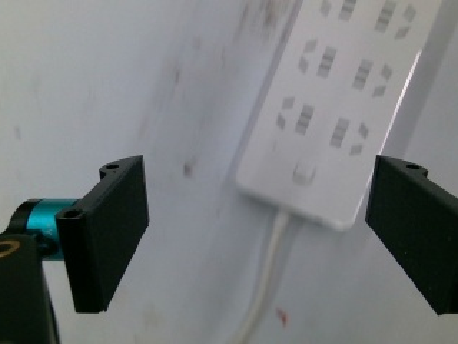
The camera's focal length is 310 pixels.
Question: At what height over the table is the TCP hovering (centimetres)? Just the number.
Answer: 12.8

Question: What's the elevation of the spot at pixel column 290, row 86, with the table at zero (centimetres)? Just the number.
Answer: 2.8

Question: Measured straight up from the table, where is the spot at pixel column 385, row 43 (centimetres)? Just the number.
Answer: 2.9

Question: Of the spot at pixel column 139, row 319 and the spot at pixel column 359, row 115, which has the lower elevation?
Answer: spot at pixel column 139, row 319

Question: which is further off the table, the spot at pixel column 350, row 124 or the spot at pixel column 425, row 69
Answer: spot at pixel column 350, row 124

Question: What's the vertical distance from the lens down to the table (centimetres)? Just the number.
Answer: 24.2

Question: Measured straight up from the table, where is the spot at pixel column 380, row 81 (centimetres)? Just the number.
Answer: 2.8

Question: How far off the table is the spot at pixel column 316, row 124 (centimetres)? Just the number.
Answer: 2.8

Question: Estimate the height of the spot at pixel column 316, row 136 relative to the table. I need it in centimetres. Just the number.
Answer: 2.8

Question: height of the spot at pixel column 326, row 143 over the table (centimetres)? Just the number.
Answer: 2.8

